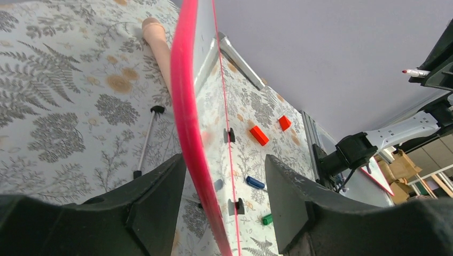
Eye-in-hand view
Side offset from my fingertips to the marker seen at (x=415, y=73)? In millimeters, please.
About 268 mm right.
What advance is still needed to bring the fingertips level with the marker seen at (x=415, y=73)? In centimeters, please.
Estimated 18.7 cm.
